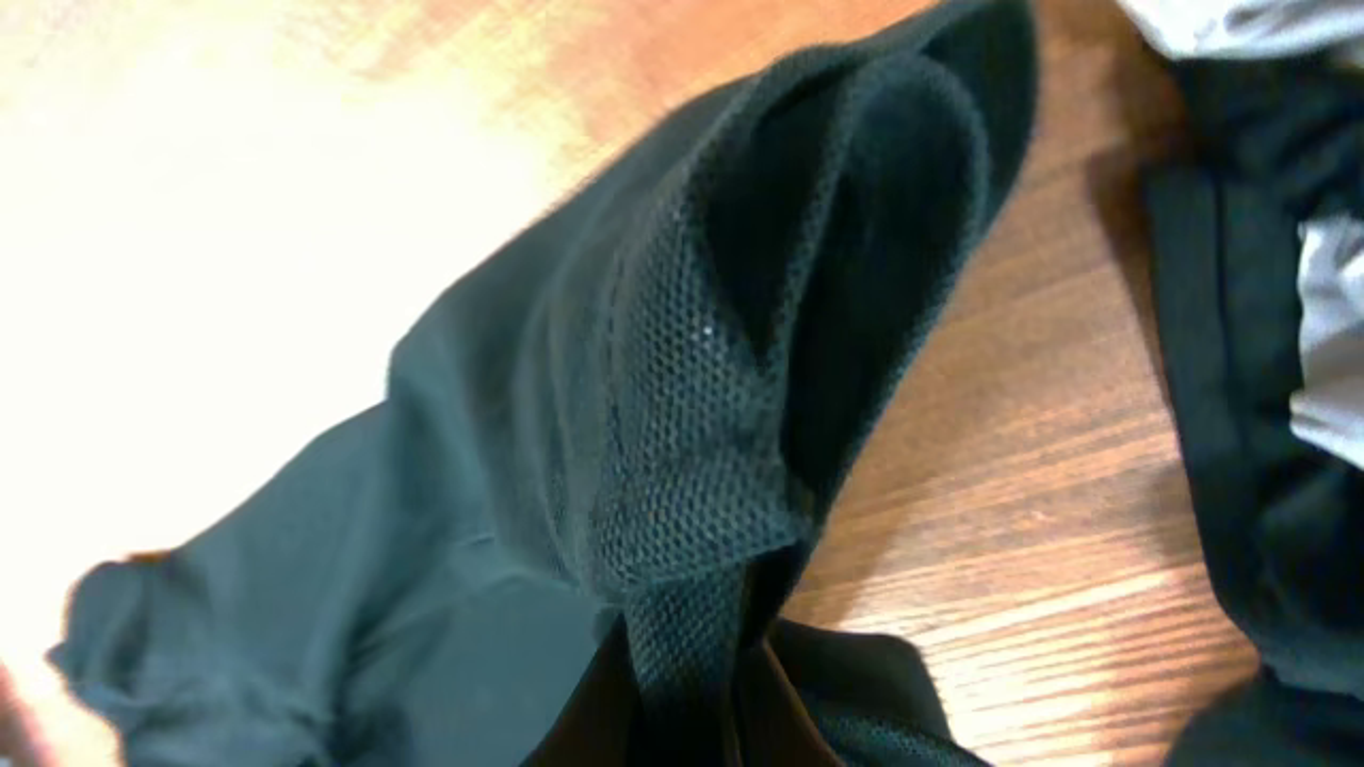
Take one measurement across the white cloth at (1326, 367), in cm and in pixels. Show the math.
True size ≈ 5.6 cm
Edge pixels: (1326, 218), (1326, 450)
Size in pixels = 450 - 218 = 232 px
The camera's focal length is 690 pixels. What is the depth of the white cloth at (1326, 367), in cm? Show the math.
Depth = focal length · true size / size in pixels = 690 · 5.6 / 232 = 16.7 cm
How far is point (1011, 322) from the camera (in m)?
0.201
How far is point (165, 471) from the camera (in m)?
0.372
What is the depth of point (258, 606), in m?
0.334
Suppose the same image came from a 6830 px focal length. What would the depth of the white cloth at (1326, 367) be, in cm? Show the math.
Depth = focal length · true size / size in pixels = 6830 · 5.6 / 232 = 164.9 cm
